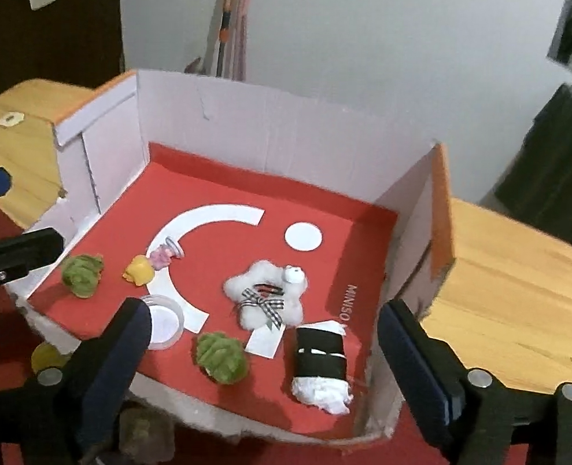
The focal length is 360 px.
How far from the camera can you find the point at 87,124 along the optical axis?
0.25 meters

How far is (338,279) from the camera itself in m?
0.29

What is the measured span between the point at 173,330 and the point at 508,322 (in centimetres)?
29.7

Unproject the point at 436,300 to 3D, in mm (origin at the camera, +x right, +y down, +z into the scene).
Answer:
(136, 62, 300)

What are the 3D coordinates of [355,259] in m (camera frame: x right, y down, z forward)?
(0.061, 0.024, 0.310)

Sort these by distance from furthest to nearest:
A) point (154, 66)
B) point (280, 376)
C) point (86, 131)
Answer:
1. point (154, 66)
2. point (86, 131)
3. point (280, 376)

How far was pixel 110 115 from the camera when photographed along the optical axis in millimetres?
279

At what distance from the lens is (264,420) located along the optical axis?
0.668 ft

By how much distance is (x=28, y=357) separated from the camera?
20.5 cm

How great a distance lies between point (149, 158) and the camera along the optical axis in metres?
0.36

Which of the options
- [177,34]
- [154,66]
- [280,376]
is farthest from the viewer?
[154,66]

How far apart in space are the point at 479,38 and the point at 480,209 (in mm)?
919

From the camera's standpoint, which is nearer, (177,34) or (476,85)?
(476,85)

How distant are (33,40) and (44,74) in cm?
16.5

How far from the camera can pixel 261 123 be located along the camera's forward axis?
0.996ft

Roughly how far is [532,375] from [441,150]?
0.727 ft

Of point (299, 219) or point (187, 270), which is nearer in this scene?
point (187, 270)

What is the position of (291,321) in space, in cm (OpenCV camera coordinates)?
(0.5, 6.3, 25.2)

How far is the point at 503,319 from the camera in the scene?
0.29 meters

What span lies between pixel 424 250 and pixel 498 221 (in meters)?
0.23

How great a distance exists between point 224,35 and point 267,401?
1.25 m

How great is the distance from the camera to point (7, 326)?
216 mm
